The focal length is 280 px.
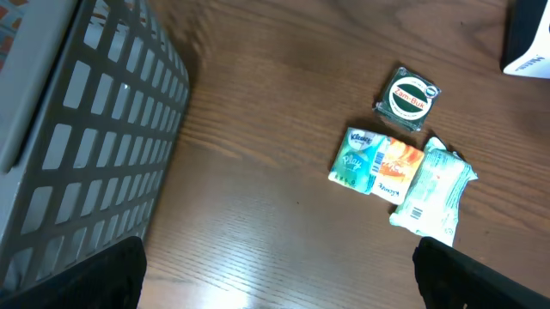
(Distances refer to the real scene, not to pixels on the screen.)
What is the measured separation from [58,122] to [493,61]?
49.2 centimetres

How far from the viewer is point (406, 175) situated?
1.148 ft

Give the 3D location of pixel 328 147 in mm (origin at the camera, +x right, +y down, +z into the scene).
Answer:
(70, -11, 382)

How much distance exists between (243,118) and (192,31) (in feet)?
0.47

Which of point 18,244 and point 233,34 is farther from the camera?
point 233,34

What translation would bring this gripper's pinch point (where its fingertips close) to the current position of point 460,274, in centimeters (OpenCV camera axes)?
(4.7, -0.4, -2.6)

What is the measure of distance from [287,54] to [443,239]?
31.8 cm

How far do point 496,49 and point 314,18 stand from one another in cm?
25.7

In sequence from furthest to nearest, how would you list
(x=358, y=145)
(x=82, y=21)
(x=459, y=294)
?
1. (x=358, y=145)
2. (x=82, y=21)
3. (x=459, y=294)

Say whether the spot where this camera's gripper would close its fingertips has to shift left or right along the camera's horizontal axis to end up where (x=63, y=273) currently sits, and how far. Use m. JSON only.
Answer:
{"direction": "left", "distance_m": 0.054}

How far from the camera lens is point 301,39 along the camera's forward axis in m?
0.39

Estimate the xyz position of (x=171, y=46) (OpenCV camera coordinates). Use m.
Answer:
(-0.106, -0.109, 0.278)

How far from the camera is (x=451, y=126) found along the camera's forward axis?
380 mm

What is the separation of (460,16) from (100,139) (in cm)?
46.3

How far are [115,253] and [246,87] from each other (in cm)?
32.9

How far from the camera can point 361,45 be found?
15.23 inches

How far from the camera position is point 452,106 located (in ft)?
1.25

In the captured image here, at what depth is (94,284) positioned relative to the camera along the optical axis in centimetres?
7.4

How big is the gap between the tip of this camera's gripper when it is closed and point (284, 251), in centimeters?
29.8

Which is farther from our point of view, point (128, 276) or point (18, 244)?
point (18, 244)

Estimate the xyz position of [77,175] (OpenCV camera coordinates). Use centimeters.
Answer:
(-13.0, 1.3, 18.0)

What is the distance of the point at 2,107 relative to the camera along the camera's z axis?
0.13 metres

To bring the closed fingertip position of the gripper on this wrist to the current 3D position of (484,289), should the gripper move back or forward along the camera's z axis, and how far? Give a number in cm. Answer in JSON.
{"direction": "back", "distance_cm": 3.3}

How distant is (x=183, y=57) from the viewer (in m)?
0.39

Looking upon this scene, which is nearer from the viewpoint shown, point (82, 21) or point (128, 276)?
point (128, 276)

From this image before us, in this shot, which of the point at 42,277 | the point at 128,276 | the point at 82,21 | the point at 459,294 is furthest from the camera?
the point at 42,277

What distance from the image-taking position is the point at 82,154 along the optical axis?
7.08 inches
